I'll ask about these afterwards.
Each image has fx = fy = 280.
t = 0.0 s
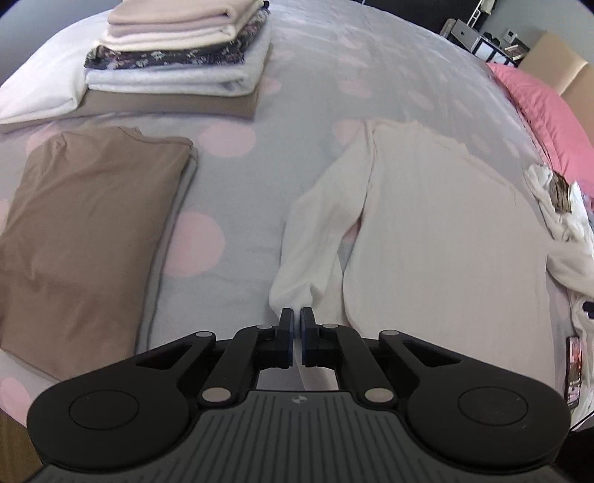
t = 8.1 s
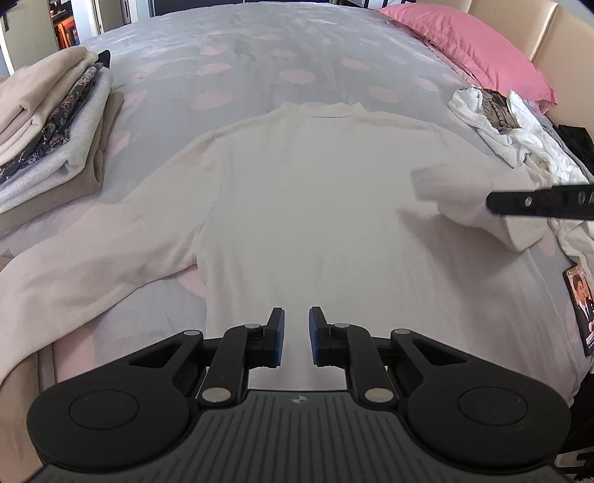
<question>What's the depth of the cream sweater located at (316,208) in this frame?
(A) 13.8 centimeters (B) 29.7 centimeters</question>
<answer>B</answer>
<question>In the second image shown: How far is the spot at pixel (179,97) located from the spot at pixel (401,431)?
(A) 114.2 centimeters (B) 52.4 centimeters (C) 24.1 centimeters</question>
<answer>B</answer>
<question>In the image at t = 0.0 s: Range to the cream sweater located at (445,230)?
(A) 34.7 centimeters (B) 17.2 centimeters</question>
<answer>A</answer>
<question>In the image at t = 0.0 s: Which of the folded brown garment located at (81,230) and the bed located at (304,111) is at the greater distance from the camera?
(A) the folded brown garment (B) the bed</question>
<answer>B</answer>
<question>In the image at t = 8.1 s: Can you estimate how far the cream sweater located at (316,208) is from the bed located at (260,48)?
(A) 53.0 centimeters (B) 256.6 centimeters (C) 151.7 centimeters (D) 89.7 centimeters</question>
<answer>A</answer>
